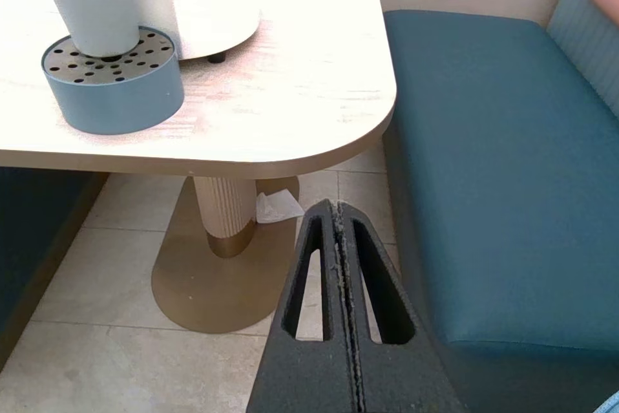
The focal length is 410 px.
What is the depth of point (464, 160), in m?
0.829
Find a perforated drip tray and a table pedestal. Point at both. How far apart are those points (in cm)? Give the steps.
Perforated drip tray: at (74, 66), depth ≈ 37.3 cm
Table pedestal: at (223, 259), depth ≈ 121.3 cm
Difference in the image plane ≈ 22.6 cm
Depth difference = 121.3 − 37.3 = 84.0 cm
Distance = √(difference in the image plane² + depth difference²) = √(22.6² + 84.0²) = 87.0 cm
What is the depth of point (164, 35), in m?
0.407
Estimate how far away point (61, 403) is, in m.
0.936
